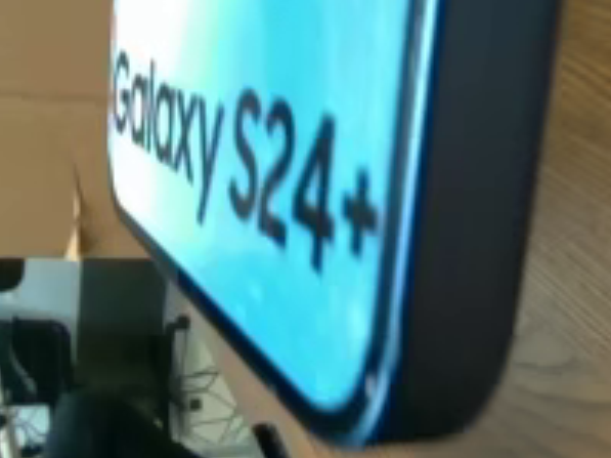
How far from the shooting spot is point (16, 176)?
92.2 centimetres

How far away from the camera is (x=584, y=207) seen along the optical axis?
0.401m

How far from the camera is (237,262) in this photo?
0.070 metres

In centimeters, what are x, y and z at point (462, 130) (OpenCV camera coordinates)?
(0.7, -0.4, 4.6)

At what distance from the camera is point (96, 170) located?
947mm

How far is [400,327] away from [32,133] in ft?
2.964

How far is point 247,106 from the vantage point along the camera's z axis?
68 mm

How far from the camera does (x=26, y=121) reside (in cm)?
90.6

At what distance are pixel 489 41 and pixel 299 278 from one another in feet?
0.063

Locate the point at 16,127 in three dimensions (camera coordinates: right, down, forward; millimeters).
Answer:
(-260, -90, 905)

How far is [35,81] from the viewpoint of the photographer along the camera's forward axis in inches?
35.29

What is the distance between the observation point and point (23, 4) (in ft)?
2.852

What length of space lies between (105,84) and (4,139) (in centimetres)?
10.4

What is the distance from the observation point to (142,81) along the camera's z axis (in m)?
0.100

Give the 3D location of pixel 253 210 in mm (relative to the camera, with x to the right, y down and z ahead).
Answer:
(-3, -1, 67)
